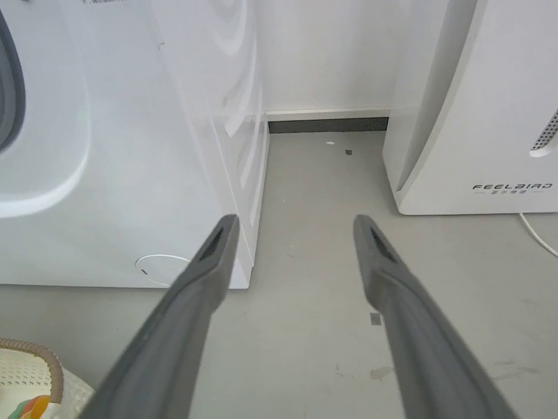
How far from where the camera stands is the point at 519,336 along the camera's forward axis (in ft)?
1.42

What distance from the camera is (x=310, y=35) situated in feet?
2.20

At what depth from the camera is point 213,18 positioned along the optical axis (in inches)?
12.74

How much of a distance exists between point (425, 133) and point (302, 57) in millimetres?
393

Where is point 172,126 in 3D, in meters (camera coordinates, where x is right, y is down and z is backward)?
(-0.094, -0.074, -0.258)

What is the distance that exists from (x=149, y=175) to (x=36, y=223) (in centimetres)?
20.7

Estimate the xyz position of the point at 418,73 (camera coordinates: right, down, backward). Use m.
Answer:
(0.227, -0.222, -0.453)

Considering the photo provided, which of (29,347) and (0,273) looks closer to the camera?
(29,347)

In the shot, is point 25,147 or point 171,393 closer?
point 171,393

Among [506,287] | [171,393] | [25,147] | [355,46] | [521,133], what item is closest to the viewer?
[171,393]

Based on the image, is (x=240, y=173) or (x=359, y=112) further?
(x=359, y=112)

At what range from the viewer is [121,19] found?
0.20 metres

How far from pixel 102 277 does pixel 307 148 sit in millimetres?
577

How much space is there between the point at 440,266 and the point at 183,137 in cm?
50.6

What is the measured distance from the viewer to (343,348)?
0.45 metres

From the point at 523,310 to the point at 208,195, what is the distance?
1.786ft

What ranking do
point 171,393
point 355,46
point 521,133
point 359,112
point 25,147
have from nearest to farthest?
point 171,393
point 25,147
point 521,133
point 355,46
point 359,112

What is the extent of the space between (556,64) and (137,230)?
0.58 m

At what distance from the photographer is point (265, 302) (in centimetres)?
51.4

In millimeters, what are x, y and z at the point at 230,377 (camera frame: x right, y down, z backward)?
(-74, 256, -439)

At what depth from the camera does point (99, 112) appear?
250 mm

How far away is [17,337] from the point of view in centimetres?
50.8

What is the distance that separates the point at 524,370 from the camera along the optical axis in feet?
1.32
